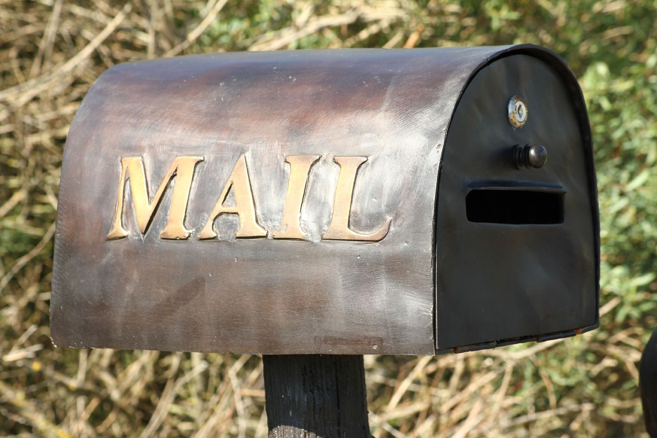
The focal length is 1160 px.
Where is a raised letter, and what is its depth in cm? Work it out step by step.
Position in the image: (151, 206)
Edges: (107, 234), (202, 160)
Size in the image = √((202 − 107)² + (234 − 160)²) = 120 px
True size ≈ 10.6 cm
Distance = focal length × true size ÷ size in the image = 1160 × 10.6 ÷ 120 = 102.5 cm
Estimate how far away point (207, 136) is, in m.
1.01
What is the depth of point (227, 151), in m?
0.99
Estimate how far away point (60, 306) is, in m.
1.06
